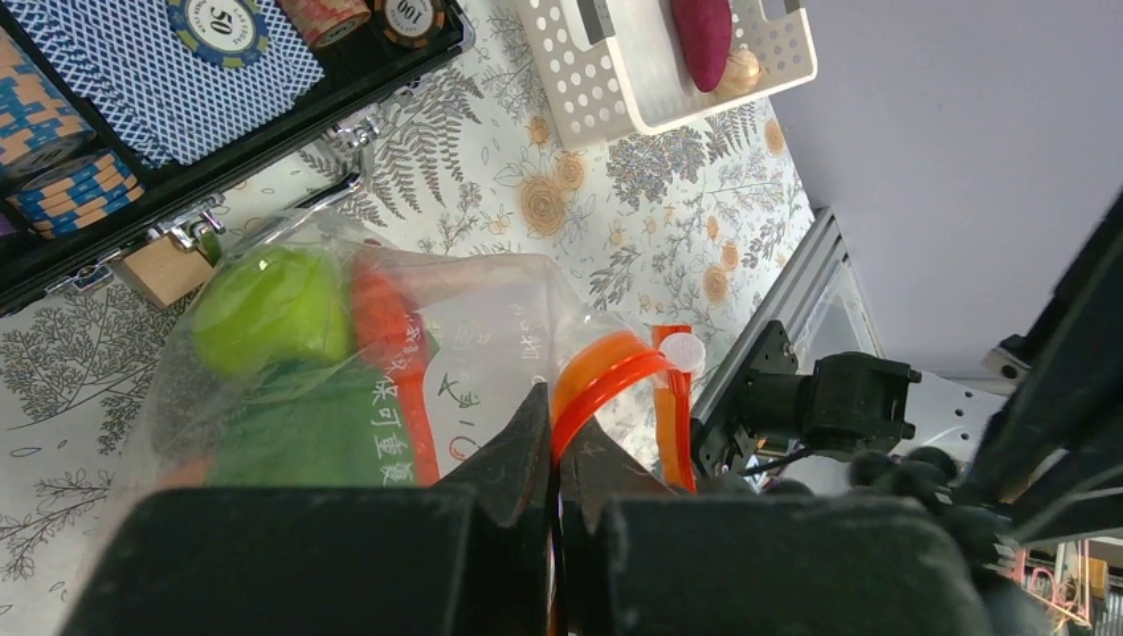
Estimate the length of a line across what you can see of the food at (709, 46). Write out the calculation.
Real span ≈ 4.3 cm
Endpoints: (681, 46), (730, 46)
Span in pixels = 730 − 681 = 49 px
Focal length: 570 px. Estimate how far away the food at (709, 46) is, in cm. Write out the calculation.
Distance = focal length × real span / span in pixels = 570 × 4.3 / 49 = 50.0 cm
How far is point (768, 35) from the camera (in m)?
0.551
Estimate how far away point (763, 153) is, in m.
0.632
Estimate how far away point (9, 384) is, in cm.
23.0
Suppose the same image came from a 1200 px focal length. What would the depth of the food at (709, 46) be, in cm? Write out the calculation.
Distance = focal length × real span / span in pixels = 1200 × 4.3 / 49 = 105.3 cm
